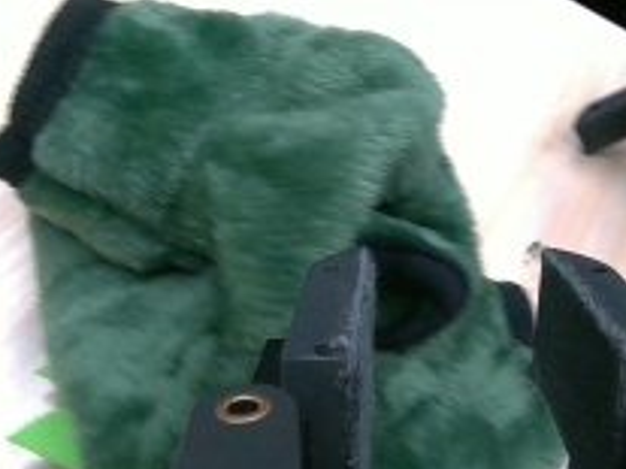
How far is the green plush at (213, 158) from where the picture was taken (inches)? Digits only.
5.8

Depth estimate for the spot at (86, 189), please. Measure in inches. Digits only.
6.1

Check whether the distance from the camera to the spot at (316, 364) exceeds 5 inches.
no

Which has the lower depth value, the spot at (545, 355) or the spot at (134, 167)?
spot at (545, 355)

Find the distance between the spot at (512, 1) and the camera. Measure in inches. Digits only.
13.9

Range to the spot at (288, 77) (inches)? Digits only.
6.1

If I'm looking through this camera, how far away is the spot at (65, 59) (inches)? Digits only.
6.2

